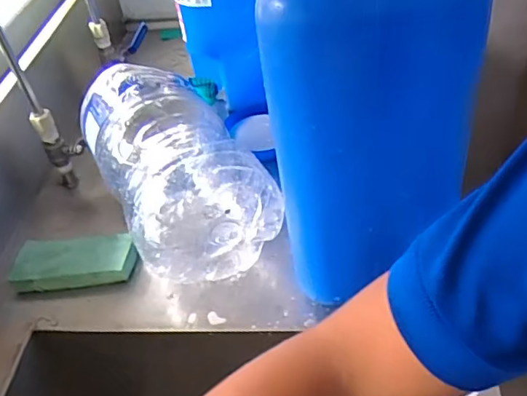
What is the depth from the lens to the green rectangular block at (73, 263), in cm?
67.1
